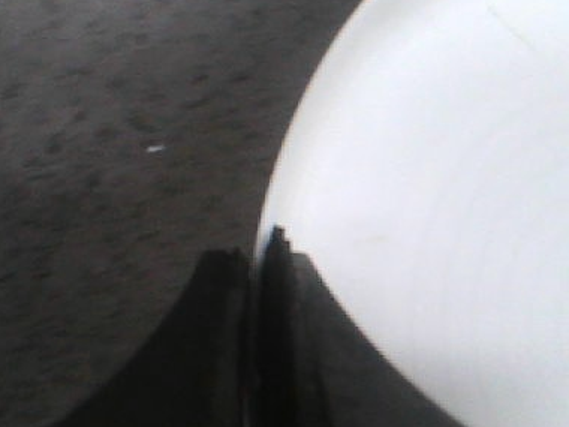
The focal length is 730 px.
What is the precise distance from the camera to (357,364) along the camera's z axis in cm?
8.7

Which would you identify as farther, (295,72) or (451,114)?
(295,72)

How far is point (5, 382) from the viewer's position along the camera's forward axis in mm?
177

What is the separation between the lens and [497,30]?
17.5cm

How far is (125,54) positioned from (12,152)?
0.135ft

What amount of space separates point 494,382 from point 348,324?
87 millimetres

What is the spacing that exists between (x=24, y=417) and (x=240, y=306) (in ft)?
0.328

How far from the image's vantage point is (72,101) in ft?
0.631

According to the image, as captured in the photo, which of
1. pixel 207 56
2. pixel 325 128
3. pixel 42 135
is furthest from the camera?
pixel 207 56

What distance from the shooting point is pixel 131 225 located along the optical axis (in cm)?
19.5

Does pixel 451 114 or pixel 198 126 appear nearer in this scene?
pixel 451 114

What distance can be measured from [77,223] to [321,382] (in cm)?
12.2

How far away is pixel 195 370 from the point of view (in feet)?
0.274

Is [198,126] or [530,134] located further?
[198,126]

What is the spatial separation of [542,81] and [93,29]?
118 millimetres

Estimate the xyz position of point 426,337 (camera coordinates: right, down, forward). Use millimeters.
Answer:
(31, 27, 166)

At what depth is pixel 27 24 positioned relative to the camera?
190mm

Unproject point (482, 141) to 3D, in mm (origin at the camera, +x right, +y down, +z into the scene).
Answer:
(46, -17, 171)

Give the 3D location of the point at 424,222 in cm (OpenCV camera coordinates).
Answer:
(3.1, 0.2, 16.6)

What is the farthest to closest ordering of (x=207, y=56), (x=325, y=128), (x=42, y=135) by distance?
1. (x=207, y=56)
2. (x=42, y=135)
3. (x=325, y=128)

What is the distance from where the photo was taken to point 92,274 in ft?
0.620

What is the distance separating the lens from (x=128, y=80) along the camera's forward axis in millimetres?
200

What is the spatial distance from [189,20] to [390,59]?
0.073 m
